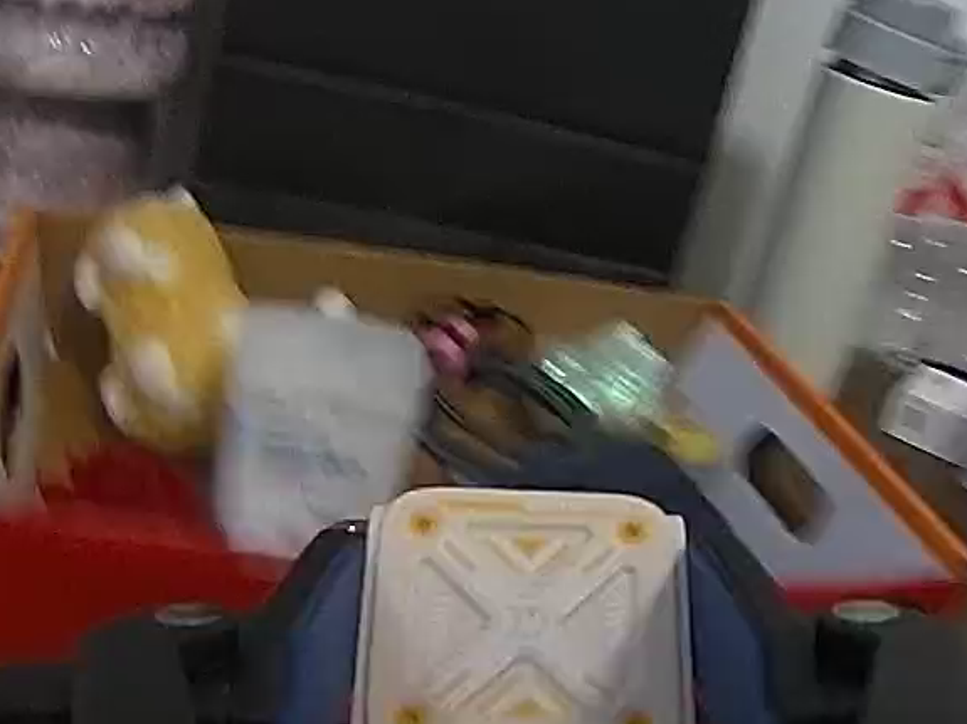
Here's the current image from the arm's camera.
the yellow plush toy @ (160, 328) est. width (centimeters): 5.7
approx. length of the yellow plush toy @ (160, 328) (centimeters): 9.9
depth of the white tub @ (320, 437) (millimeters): 407
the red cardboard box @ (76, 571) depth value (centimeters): 30.5
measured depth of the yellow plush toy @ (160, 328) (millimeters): 452
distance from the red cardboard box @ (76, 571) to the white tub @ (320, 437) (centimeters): 11.6
